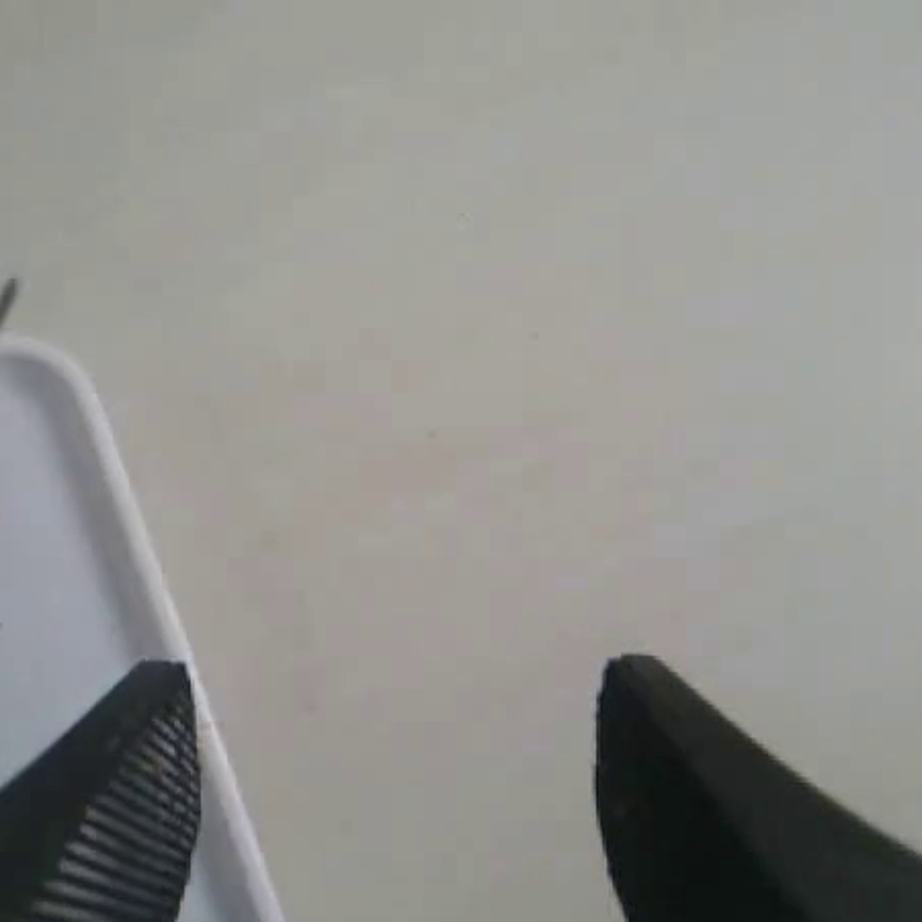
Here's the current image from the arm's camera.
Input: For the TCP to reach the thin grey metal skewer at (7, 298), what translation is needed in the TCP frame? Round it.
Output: 13 cm to the left; 0 cm up; 25 cm forward
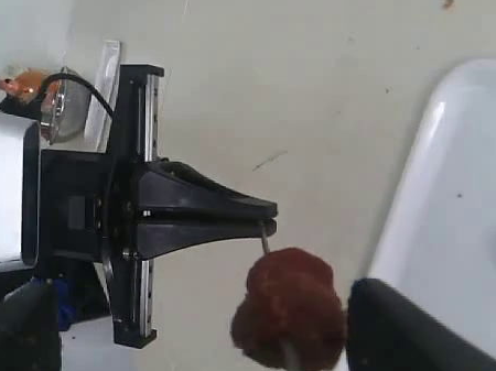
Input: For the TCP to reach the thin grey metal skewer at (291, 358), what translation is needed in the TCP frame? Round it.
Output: 2 cm to the right; 0 cm down; 1 cm back
